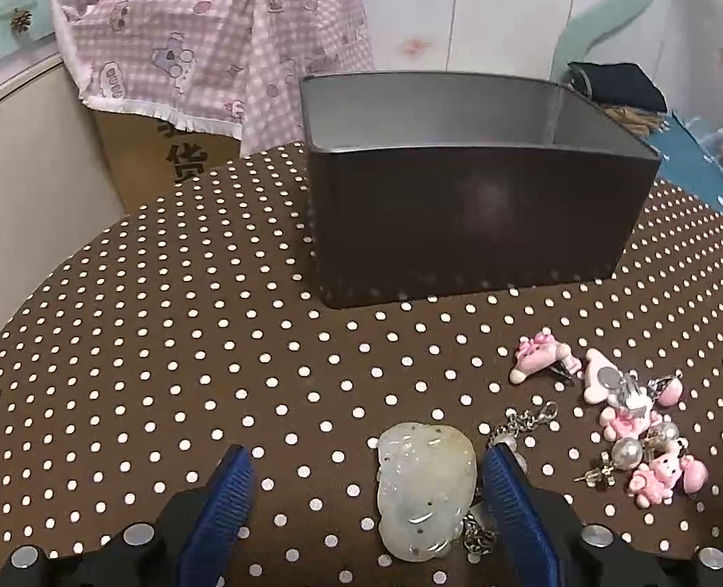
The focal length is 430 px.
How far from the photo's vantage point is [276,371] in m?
0.15

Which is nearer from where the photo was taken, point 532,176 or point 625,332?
point 532,176

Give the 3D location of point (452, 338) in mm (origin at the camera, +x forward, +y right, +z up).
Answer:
(159, 35, -17)

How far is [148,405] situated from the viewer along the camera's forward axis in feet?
0.46

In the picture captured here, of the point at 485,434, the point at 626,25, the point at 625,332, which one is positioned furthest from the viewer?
the point at 626,25

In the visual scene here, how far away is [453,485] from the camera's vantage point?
10.8 centimetres

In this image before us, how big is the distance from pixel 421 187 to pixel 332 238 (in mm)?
35

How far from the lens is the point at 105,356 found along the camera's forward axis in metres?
0.15

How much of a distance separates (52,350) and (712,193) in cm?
137.6

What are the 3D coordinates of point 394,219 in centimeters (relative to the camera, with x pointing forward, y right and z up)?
(14.3, 1.1, 2.5)

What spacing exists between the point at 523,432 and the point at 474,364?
0.03m

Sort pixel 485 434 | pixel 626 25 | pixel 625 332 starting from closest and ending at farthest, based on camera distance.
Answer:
pixel 485 434, pixel 625 332, pixel 626 25

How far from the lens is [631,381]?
0.13 metres

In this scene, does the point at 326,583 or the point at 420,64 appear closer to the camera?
the point at 326,583

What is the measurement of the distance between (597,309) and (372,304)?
0.331 feet

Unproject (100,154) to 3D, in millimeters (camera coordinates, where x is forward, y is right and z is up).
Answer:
(825, -605, 342)

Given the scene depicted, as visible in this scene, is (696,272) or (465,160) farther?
(696,272)

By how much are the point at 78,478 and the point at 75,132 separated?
0.90 m

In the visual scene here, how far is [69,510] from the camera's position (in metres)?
0.11

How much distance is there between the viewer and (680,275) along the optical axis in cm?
19.0

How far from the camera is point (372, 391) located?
0.14 metres

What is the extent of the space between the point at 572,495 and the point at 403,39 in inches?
58.72

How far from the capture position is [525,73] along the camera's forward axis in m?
1.31
